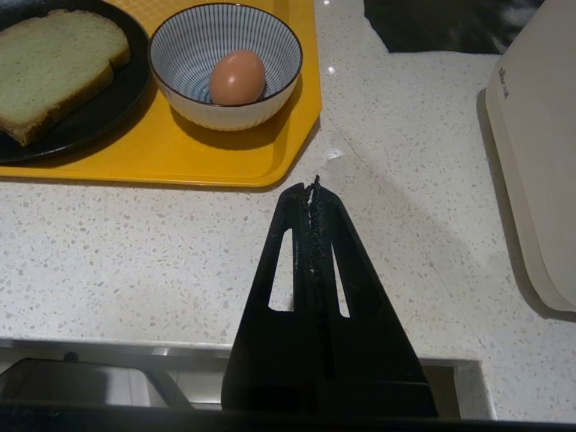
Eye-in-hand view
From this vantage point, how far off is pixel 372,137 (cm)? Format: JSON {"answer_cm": 34.2}
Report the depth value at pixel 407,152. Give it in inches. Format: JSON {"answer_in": 13.4}
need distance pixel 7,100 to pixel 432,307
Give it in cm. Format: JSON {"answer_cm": 35.2}
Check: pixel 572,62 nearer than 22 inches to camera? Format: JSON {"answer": true}
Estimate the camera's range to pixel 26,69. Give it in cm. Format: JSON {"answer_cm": 30.2}
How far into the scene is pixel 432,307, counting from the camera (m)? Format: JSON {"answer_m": 0.275}
